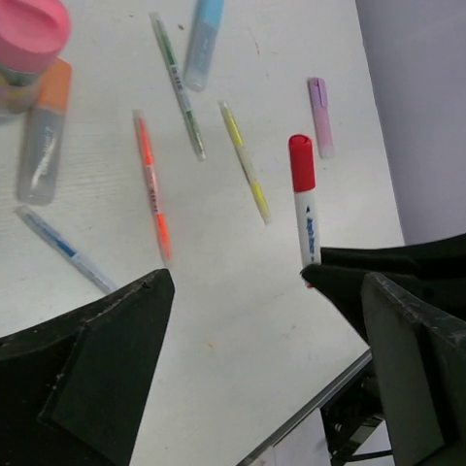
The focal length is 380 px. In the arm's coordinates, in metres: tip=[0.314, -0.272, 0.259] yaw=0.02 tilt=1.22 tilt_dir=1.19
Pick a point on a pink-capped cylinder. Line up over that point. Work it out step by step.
Pink-capped cylinder: at (21, 34)
Going straight down, the gripper lands at: (64, 289)
Offset right in the picture ≈ -0.069 m
Offset up in the picture ≈ 0.128 m
Picture right, in the arm's axes = (cos(yaw), sin(yaw)) = (cos(0.02), sin(0.02)) = (1.000, 0.020)
Picture up, in the arm's axes = (-sin(yaw), cos(yaw)) = (-0.020, 1.000)
Move = offset right × picture right + offset up × picture up = -0.069 × (1.000, 0.020) + 0.128 × (-0.020, 1.000) = (-0.072, 0.127) m
New position = tip + move = (0.314, -0.272) + (-0.072, 0.127) = (0.242, -0.145) m
Length of the move = √((-0.072)² + 0.127²) = 0.146 m
Lined up before the move (within 0.02 m)? 0.146 ≥ 0.02, so no
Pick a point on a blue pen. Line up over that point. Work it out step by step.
Blue pen: at (201, 60)
Going straight down, the gripper lands at: (64, 289)
Offset right in the picture ≈ 0.106 m
Offset up in the picture ≈ 0.245 m
Picture right, in the arm's axes = (cos(yaw), sin(yaw)) = (cos(0.02), sin(0.02)) = (1.000, 0.020)
Picture up, in the arm's axes = (-sin(yaw), cos(yaw)) = (-0.020, 1.000)
Move = offset right × picture right + offset up × picture up = 0.106 × (1.000, 0.020) + 0.245 × (-0.020, 1.000) = (0.101, 0.247) m
New position = tip + move = (0.314, -0.272) + (0.101, 0.247) = (0.415, -0.025) m
Length of the move = √(0.101² + 0.247²) = 0.267 m
Lined up before the move (within 0.02 m)? 0.267 ≥ 0.02, so no
